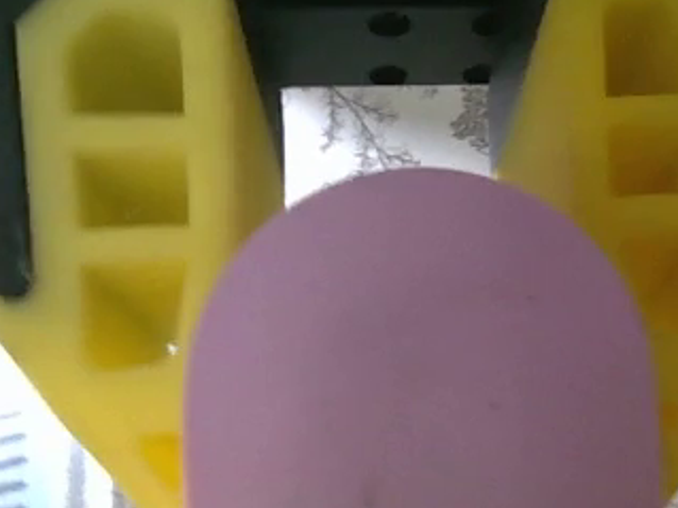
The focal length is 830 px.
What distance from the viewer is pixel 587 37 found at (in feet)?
0.268

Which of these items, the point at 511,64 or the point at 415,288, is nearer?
the point at 415,288

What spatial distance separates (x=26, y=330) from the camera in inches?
3.26

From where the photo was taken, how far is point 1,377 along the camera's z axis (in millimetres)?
408

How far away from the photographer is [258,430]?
67 millimetres

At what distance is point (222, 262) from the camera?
83 millimetres

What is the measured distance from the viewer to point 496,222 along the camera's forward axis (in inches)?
2.72

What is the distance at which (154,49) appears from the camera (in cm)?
8.8

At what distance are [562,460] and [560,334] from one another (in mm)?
10

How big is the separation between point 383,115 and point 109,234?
305mm

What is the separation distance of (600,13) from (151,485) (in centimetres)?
6.6

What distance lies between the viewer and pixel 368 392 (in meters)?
0.066

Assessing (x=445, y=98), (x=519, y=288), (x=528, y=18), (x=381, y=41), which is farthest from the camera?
(x=445, y=98)

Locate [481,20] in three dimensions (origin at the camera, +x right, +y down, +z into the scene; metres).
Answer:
(0.020, -0.033, 0.116)

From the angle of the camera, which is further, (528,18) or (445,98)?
(445,98)

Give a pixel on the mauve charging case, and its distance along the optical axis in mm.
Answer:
(424, 487), 64 mm

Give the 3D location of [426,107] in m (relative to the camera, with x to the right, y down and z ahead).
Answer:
(0.039, -0.065, 0.372)

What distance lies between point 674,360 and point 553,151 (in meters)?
0.025
